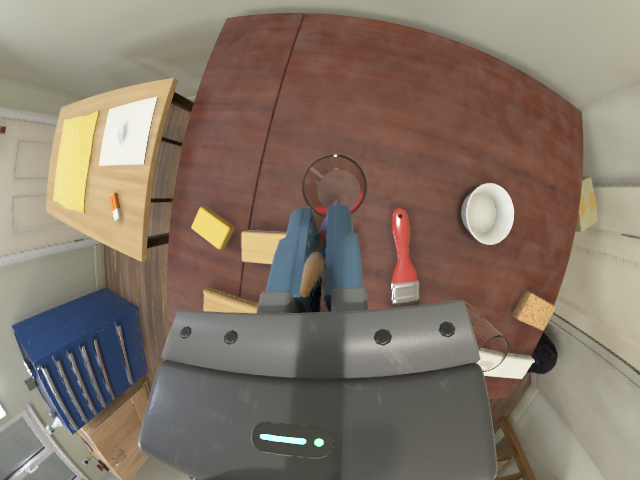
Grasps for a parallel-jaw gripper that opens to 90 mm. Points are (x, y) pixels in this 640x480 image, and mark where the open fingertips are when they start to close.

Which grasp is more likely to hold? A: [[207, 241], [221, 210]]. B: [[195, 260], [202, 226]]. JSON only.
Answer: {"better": "A", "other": "finger_hits_object"}

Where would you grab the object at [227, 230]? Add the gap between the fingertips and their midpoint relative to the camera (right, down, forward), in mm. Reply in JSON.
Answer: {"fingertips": [[204, 241], [221, 207]], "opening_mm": 82, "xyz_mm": [-212, -30, 449]}

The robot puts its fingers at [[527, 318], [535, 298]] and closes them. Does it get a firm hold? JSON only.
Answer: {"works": false, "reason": "too_narrow"}

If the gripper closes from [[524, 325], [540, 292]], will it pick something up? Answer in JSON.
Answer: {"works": true}

